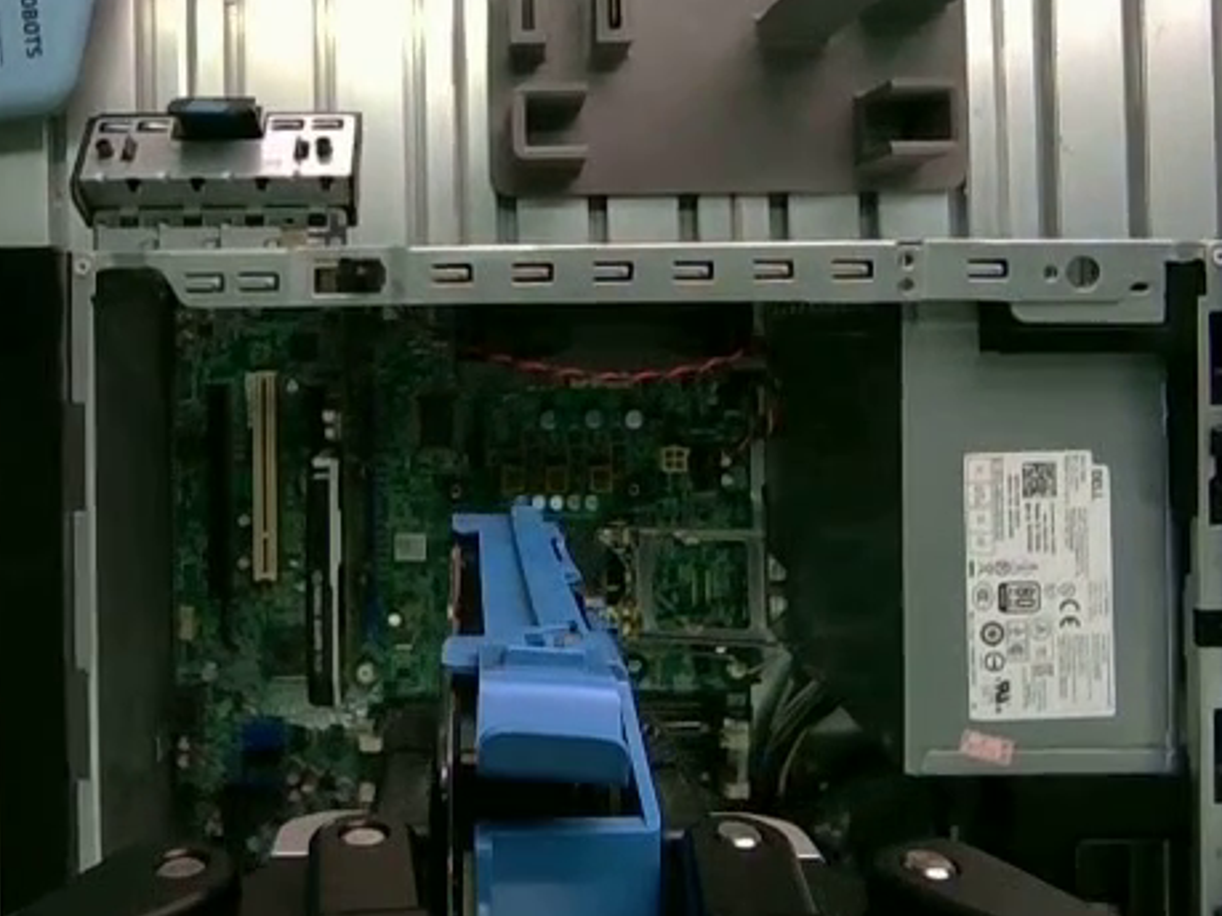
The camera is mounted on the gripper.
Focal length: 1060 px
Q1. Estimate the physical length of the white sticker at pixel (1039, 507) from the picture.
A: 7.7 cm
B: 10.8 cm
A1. A

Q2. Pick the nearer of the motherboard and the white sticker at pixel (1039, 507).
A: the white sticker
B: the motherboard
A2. A

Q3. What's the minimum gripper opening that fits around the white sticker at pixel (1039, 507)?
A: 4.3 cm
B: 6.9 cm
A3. A

